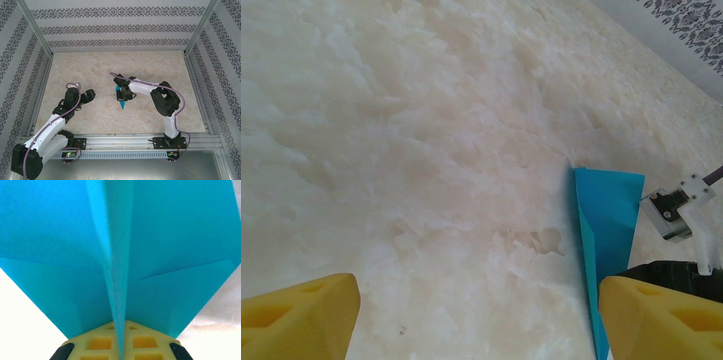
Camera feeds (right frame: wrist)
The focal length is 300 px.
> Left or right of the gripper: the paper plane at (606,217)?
Easy: right.
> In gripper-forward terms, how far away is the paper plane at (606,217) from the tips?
Approx. 18.6 centimetres.
